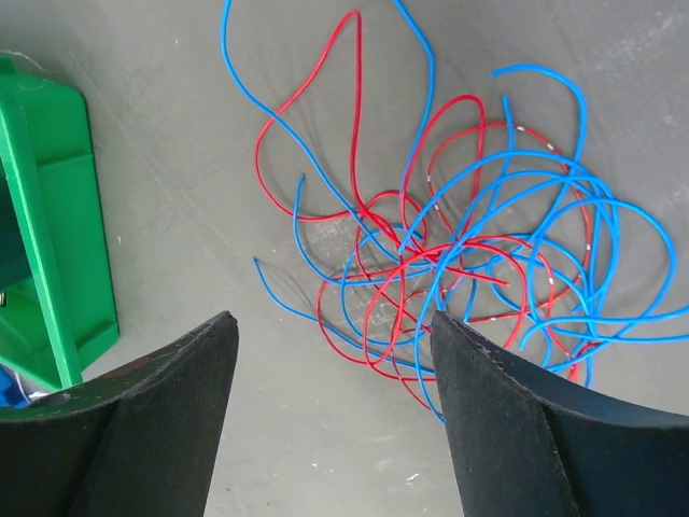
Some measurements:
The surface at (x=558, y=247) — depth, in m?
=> 0.194m.
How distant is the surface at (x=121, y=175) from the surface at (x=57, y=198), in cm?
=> That's roughly 4.2cm.
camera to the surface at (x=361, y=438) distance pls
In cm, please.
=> The camera is 31.2cm from the surface at (x=361, y=438).
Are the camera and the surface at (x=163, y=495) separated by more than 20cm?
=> no
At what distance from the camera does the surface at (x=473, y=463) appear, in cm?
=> Estimated at 10.3cm.
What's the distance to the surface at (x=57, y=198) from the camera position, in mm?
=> That's 265mm.
